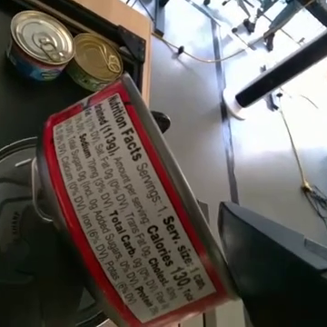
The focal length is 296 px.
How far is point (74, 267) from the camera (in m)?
0.08
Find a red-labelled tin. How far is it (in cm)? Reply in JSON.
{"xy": [126, 209], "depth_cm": 7.6}
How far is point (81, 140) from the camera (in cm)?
8.3
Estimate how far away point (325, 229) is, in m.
2.38
